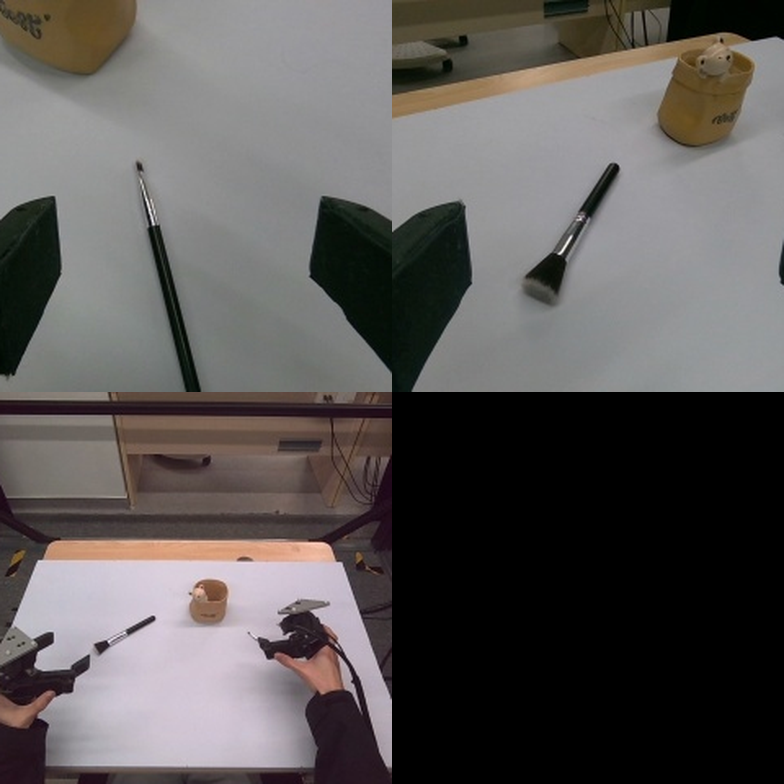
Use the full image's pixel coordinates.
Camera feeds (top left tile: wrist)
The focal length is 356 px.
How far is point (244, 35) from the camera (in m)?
0.228
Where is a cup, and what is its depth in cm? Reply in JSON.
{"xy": [61, 28], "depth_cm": 17.4}
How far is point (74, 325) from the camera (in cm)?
14.7
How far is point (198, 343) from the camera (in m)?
0.147
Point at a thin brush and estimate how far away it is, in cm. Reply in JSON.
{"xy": [165, 276], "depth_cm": 15.7}
